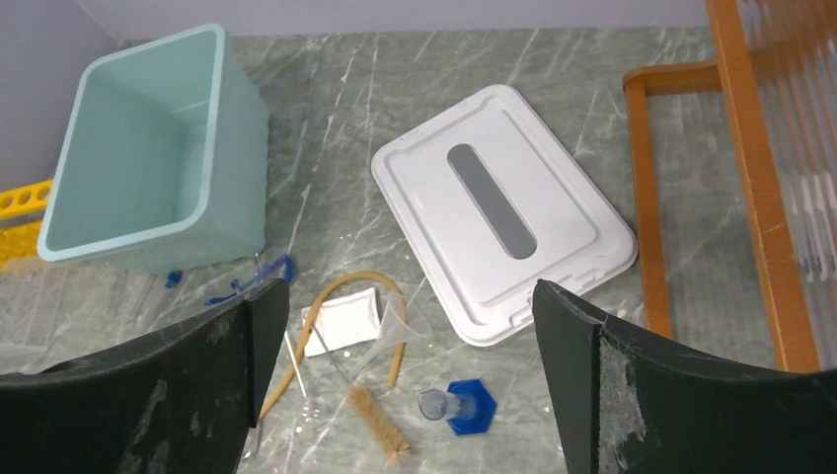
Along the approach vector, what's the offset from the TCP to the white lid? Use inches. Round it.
10 inches
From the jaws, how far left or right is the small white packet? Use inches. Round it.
left 3 inches
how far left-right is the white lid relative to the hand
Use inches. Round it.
right 4 inches
